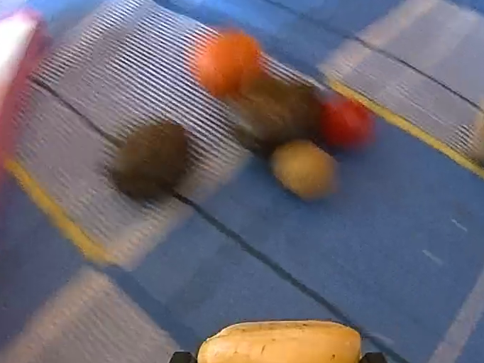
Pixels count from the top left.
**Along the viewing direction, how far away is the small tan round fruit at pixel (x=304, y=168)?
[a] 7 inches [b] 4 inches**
a

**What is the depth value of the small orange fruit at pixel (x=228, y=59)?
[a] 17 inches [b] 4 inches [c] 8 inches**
c

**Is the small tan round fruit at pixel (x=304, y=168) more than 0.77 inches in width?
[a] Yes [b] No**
a

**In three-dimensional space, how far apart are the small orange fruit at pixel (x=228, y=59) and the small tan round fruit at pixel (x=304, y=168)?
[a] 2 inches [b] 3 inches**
b

